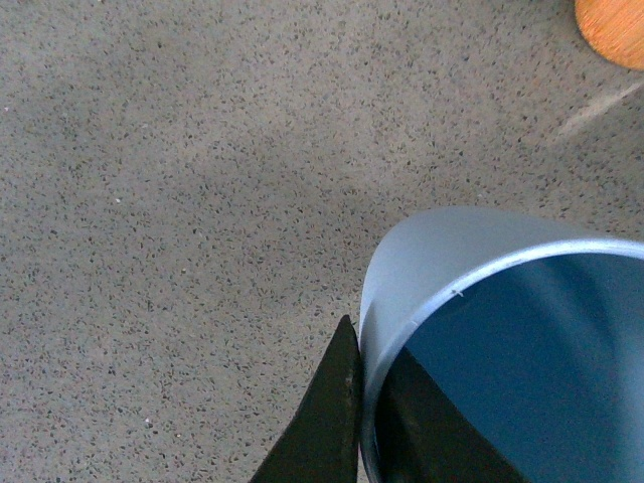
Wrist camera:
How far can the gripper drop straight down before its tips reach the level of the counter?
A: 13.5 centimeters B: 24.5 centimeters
A: 13.5 centimeters
